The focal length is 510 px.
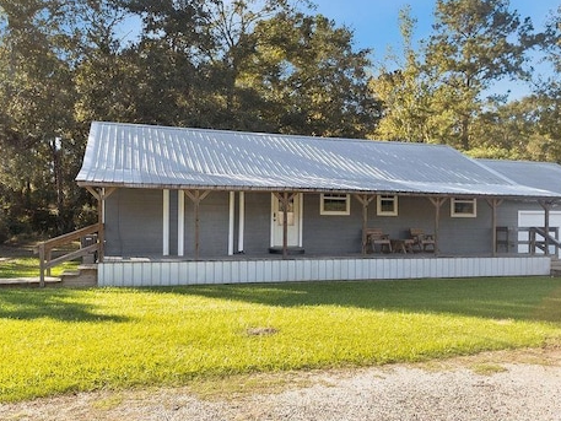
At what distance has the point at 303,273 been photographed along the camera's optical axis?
1165 cm

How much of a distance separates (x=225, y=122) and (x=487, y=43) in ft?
57.5

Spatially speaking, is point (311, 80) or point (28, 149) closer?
point (28, 149)

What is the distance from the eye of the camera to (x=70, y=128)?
67.2ft

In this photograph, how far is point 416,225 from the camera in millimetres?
14749

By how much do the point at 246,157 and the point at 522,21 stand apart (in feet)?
79.7

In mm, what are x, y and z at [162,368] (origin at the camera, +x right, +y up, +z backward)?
(-1119, -1505, -4874)

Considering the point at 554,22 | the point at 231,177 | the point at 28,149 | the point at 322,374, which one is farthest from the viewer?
the point at 554,22

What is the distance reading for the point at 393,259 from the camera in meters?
12.3

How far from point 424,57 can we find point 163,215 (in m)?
25.2

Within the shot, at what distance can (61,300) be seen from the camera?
857 centimetres

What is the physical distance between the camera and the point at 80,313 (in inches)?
293

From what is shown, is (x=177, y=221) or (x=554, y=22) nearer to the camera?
(x=177, y=221)

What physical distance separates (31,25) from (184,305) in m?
17.1

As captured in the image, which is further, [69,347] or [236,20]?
[236,20]

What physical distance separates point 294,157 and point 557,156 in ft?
71.1

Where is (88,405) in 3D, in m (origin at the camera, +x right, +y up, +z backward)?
(-1.50, -1.53, -4.01)

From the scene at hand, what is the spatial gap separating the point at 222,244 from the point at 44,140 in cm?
1138

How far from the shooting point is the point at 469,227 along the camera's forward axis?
15.2 metres

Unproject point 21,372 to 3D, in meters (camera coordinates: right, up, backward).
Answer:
(-2.36, -1.48, -4.68)

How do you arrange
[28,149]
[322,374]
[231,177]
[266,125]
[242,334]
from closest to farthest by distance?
[322,374] → [242,334] → [231,177] → [28,149] → [266,125]

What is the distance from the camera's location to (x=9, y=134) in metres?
20.2

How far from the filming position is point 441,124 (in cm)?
3149
